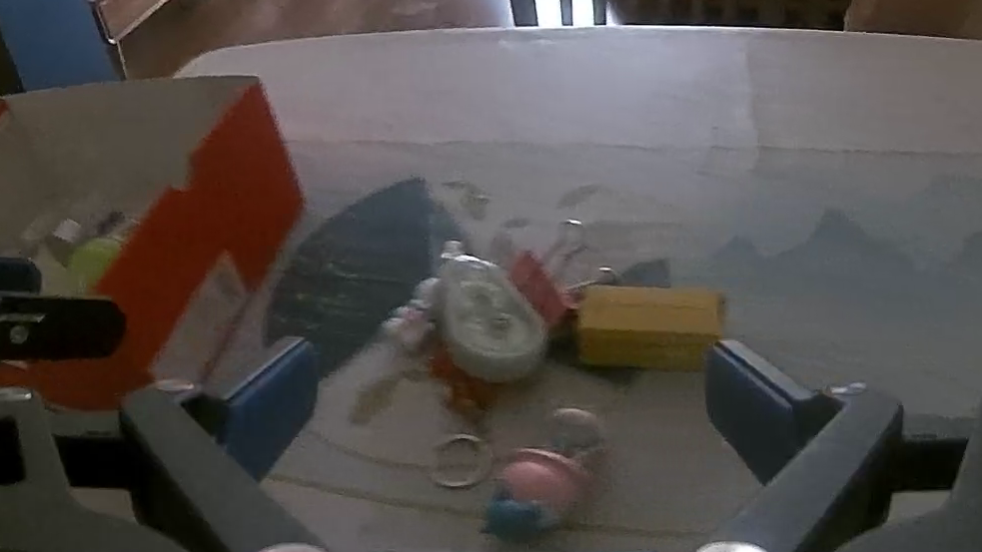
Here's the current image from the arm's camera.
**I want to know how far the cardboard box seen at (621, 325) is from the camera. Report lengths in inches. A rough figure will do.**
14 inches

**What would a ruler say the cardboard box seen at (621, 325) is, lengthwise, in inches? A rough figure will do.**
3 inches

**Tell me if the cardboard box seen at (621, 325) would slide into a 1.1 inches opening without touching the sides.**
nope

